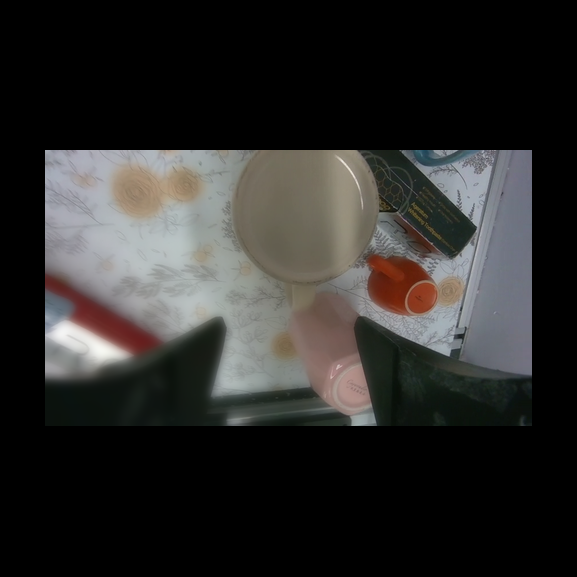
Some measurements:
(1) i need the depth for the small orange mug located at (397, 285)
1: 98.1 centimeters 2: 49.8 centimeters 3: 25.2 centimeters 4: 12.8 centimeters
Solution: 3
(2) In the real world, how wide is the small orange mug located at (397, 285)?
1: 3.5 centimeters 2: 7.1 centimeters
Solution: 2
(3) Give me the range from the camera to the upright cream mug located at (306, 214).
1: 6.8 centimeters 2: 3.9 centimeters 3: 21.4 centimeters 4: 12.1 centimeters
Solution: 4
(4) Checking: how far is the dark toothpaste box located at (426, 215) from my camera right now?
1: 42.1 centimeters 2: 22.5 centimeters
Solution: 2
